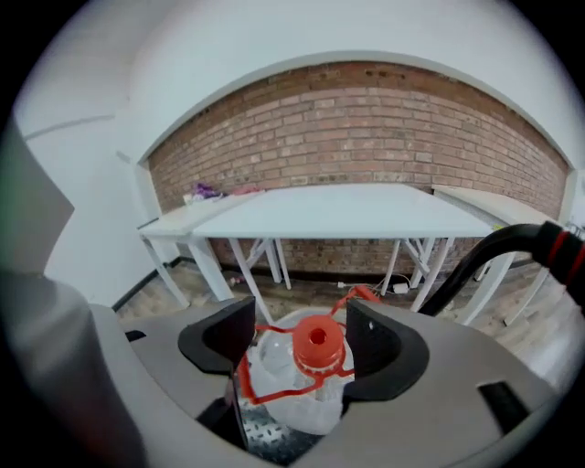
Can you tell how far the surface at (x=231, y=138) is from the camera?
(A) 77.4 centimetres (B) 53.6 centimetres
Answer:
A
From where this photo was taken, how far away is the surface at (x=270, y=267)?
(A) 331.1 centimetres (B) 72.5 centimetres (C) 199.6 centimetres (D) 120.3 centimetres
Answer:
D
Estimate the distance that separates the surface at (x=231, y=138) and the surface at (x=261, y=207).
(A) 69.1 centimetres (B) 155.6 centimetres (C) 46.1 centimetres (D) 103.7 centimetres
Answer:
A
How far off is the surface at (x=300, y=260) from the surface at (x=394, y=220)?
(A) 21.8 centimetres (B) 88.1 centimetres (C) 55.3 centimetres (D) 34.7 centimetres
Answer:
B
Can you measure the surface at (x=205, y=332) to the surface at (x=270, y=267)?
(A) 120.8 centimetres (B) 48.1 centimetres (C) 191.3 centimetres (D) 76.2 centimetres
Answer:
A
If I'm looking through this camera, how far away is the surface at (x=261, y=207)?
(A) 77.9 centimetres (B) 48.9 centimetres
Answer:
B
